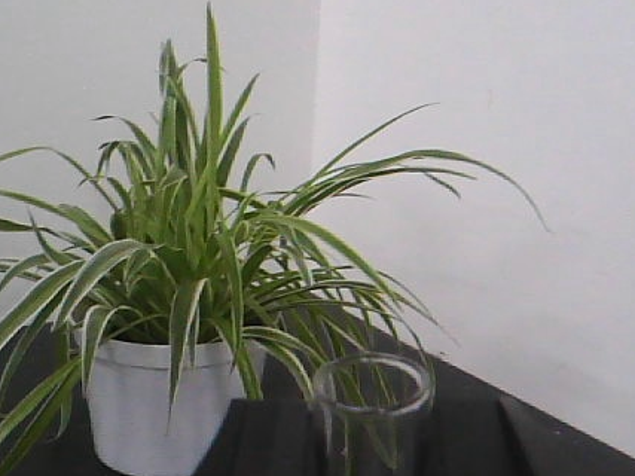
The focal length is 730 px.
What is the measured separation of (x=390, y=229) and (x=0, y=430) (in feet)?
2.069

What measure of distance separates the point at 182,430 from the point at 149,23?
22.15 inches

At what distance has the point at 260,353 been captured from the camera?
63.5cm

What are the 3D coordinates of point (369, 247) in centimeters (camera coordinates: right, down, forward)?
(7.5, 1.4, 105.2)

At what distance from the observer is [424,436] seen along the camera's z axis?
0.107m

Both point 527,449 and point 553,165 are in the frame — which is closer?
point 527,449

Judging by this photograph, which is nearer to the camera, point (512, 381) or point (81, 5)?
point (512, 381)

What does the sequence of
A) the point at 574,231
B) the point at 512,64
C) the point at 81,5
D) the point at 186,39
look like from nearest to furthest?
1. the point at 574,231
2. the point at 512,64
3. the point at 81,5
4. the point at 186,39

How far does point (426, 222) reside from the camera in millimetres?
946

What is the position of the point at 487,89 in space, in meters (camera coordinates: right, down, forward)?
(0.197, -0.172, 0.844)

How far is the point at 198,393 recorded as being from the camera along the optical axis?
0.610m

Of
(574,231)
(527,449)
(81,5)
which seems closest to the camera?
(527,449)

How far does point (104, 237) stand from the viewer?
61.1 cm

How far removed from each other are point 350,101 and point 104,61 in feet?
1.100

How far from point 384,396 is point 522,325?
0.744 metres

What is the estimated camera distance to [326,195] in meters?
0.642

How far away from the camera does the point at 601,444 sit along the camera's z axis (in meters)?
0.738

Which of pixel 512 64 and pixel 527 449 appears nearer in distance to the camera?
pixel 527 449

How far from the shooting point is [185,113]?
668 mm

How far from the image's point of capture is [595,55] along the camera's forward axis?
0.723 meters

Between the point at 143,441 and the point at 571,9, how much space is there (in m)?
0.585

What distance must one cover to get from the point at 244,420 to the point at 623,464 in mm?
697

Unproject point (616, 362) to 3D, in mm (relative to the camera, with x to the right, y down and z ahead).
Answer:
(304, 127, 727)
